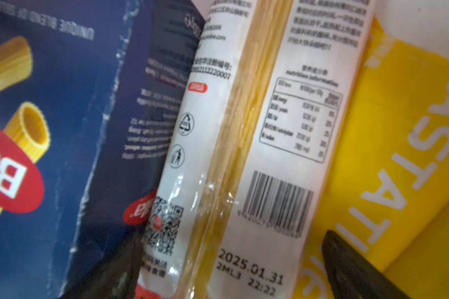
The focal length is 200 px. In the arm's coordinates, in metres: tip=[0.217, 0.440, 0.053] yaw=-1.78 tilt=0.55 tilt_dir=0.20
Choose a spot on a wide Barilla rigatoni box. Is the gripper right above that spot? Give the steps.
Wide Barilla rigatoni box: pixel (80, 32)
Going straight down, the gripper lands at: (226, 241)
Gap right in the picture ≈ -0.049 m
Gap up in the picture ≈ 0.085 m
Picture right, in the arm's axes = (cos(yaw), sin(yaw)) = (cos(-1.78), sin(-1.78)) = (-0.208, -0.978)
Picture up, in the arm's axes = (-sin(yaw), cos(yaw)) = (0.978, -0.208)
Move = gap right × picture right + gap up × picture up = -0.049 × (-0.208, -0.978) + 0.085 × (0.978, -0.208) = (0.093, 0.030) m
Target = tip + move = (0.217, 0.440) + (0.093, 0.030) = (0.310, 0.470) m
Distance to move = √(0.093² + 0.030²) = 0.098 m
Lined up (within 0.02 m)? 0.098 ≥ 0.02, so no
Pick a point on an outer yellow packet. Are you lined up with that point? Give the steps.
Outer yellow packet: pixel (433, 114)
Going straight down, the gripper lands at: (226, 241)
Gap right in the picture ≈ 0.091 m
Gap up in the picture ≈ 0.056 m
Picture right, in the arm's axes = (cos(yaw), sin(yaw)) = (cos(-1.78), sin(-1.78)) = (-0.208, -0.978)
Picture up, in the arm's axes = (-sin(yaw), cos(yaw)) = (0.978, -0.208)
Move = gap right × picture right + gap up × picture up = 0.091 × (-0.208, -0.978) + 0.056 × (0.978, -0.208) = (0.036, -0.101) m
Target = tip + move = (0.217, 0.440) + (0.036, -0.101) = (0.253, 0.339) m
Distance to move = √(0.036² + (-0.101)²) = 0.107 m
Lined up (within 0.02 m)? 0.107 ≥ 0.02, so no
